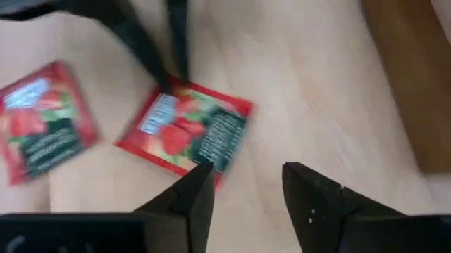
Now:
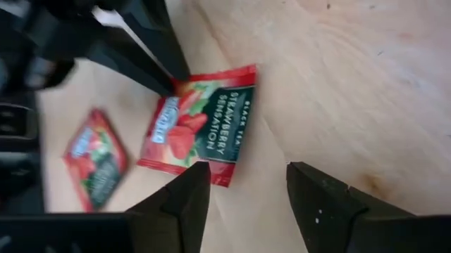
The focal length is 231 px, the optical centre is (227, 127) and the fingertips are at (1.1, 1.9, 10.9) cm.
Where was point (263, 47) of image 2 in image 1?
[260, 90]
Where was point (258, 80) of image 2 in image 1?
[251, 115]
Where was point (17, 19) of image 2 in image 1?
out of view
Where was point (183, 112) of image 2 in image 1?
[180, 113]
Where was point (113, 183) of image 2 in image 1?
[69, 153]
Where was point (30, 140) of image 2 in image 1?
out of view
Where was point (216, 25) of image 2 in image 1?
[227, 51]
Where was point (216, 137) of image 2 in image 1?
[208, 147]
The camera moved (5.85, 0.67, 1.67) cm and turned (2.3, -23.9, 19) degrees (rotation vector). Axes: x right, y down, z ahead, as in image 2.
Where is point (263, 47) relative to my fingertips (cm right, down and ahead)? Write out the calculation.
Same point in image 1: (260, 90)
Lens distortion: small
Without the rotation = (260, 90) rotated by (-2.3, 23.9, -19) degrees = (353, 67)
Disparity in x = 353 - 263 = 90 px
Pixels from centre = 353 - 227 = 126 px
Depth = (focal length * move right - pixels from centre * move ahead) / disparity = (231 * 5.85 - 126 * 1.67) / 90 = (1351.35 - 210.42) / 90 = 1140.93 / 90 = 12.7 cm
Right of the camera = (x - centre x) * depth / focal length = (263 - 227) * 12.7 / 231 = 2.0 cm
Down from the camera = (y - centre y) * depth / focal length = (47 - 127) * 12.7 / 231 = -4.4 cm
Offset = (right, down, depth) - fingertips = (2.0, -4.4, 12.7) - (1.1, 1.9, 10.9) = (0.9, -6.3, 1.8) cm
Would closing now pinch that exact spot? no
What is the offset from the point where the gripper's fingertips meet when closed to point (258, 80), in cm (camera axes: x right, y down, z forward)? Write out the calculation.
Same point in image 1: (251, 115)
Lens distortion: small
Without the rotation = (251, 115) rotated by (-2.3, 23.9, -19) degrees = (352, 98)
Disparity in x = 352 - 258 = 94 px
Pixels from centre = 352 - 227 = 125 px
Depth = (focal length * move right - pixels from centre * move ahead) / disparity = (231 * 5.85 - 125 * 1.67) / 94 = (1351.35 - 208.75) / 94 = 1142.6 / 94 = 12.2 cm
Right of the camera = (x - centre x) * depth / focal length = (258 - 227) * 12.2 / 231 = 1.6 cm
Down from the camera = (y - centre y) * depth / focal length = (80 - 127) * 12.2 / 231 = -2.5 cm
Offset = (right, down, depth) - fingertips = (1.6, -2.5, 12.2) - (1.1, 1.9, 10.9) = (0.5, -4.4, 1.3) cm
Would closing now pinch that exact spot? no
